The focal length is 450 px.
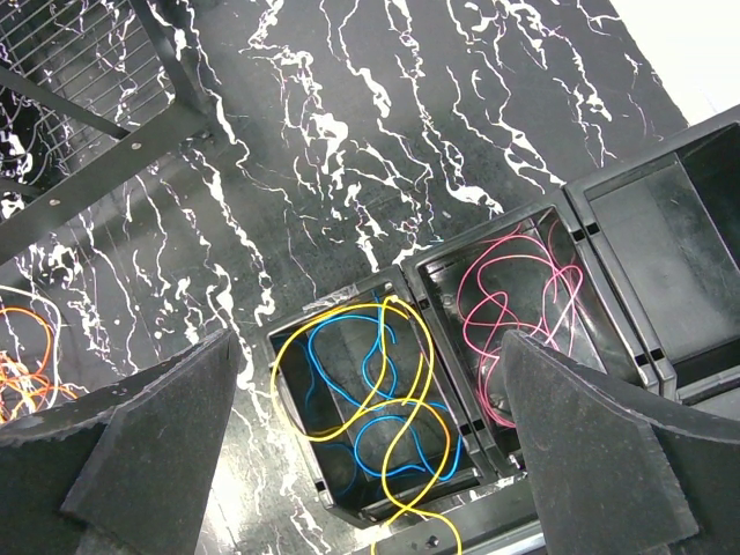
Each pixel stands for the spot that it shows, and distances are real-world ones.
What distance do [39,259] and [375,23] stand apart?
1.376 ft

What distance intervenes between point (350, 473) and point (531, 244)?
0.242 metres

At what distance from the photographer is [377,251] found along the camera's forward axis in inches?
15.87

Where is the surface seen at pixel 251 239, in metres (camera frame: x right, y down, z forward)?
(-0.116, -0.040, 0.428)

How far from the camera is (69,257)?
0.467 metres

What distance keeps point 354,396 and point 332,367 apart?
0.032m

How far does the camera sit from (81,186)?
40.8 centimetres

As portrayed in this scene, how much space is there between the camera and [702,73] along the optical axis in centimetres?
35.9

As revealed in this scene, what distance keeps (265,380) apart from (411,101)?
11.29 inches

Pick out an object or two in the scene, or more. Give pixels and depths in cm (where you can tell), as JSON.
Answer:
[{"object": "yellow cable", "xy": [335, 308]}, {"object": "black bin", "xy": [295, 399], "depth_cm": 33.6}]

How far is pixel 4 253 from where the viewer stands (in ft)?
1.454

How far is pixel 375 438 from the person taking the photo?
1.292 feet

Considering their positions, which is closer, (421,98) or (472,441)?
(472,441)

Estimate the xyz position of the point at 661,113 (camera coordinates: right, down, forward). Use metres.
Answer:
(0.233, -0.137, 0.363)

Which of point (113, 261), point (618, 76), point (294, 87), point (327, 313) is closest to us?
point (327, 313)

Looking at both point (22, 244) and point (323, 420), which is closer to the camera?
point (323, 420)

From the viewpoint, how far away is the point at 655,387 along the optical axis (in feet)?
0.940

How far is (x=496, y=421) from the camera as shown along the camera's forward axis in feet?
1.162
